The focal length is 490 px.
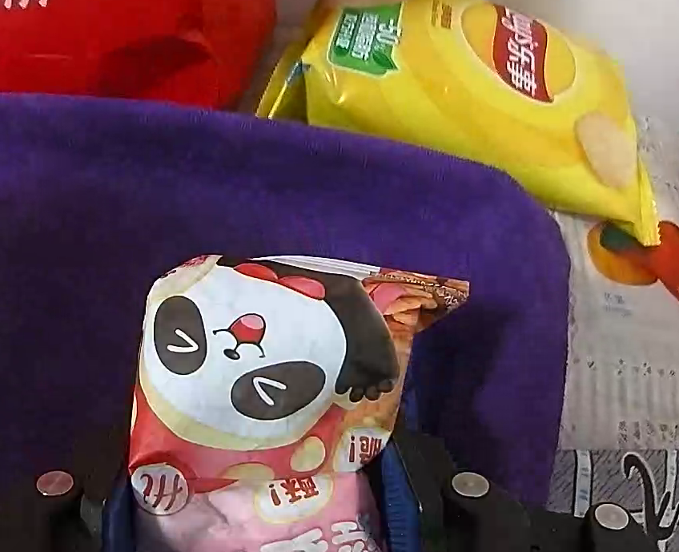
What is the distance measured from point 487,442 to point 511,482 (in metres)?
0.014

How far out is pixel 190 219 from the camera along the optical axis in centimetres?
18.3

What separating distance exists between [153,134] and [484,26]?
0.157 meters

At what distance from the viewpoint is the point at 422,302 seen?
4.00 inches

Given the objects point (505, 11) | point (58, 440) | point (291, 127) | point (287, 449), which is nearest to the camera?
point (287, 449)

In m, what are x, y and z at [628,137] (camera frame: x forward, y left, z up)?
(0.201, -0.141, 0.064)

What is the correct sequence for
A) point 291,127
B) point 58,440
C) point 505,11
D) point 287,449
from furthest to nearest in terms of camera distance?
point 505,11 > point 291,127 > point 58,440 > point 287,449

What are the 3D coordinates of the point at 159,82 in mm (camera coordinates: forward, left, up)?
(180, 71, 79)

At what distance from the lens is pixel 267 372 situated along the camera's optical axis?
8.3cm

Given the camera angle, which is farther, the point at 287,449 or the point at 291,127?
the point at 291,127

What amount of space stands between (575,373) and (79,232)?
0.202 m

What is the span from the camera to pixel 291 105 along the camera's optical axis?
190 millimetres

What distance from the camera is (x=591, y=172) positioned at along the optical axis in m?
0.192

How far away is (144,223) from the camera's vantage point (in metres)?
0.181

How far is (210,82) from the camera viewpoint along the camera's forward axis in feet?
0.603

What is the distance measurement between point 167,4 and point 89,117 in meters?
0.060

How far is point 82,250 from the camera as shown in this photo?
17.4 cm

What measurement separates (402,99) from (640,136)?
183mm

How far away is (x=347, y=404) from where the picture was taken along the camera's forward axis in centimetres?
8.6

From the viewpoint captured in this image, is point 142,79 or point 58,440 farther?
point 142,79

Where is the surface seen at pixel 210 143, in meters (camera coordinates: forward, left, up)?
(0.177, 0.048, 0.050)

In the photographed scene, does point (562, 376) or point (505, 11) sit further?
point (505, 11)

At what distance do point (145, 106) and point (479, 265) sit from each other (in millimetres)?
138
